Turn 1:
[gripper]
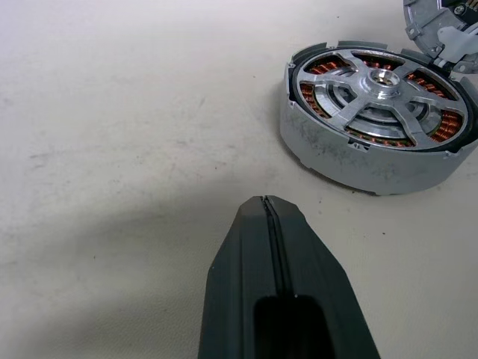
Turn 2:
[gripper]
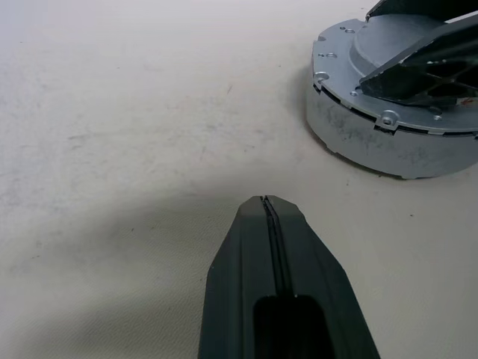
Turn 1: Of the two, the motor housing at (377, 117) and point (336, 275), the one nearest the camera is point (336, 275).
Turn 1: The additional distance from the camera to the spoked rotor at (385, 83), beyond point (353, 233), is 0.8 inches.
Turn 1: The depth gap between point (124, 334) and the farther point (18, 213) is 1.1 inches.
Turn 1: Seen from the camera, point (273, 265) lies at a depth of 2.5 inches.
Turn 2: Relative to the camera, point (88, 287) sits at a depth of 3.9 inches.
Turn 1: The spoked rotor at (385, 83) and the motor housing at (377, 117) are 0.8 inches apart.
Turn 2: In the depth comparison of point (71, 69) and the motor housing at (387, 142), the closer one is the motor housing at (387, 142).
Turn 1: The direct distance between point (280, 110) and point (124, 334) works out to 4.6 inches.
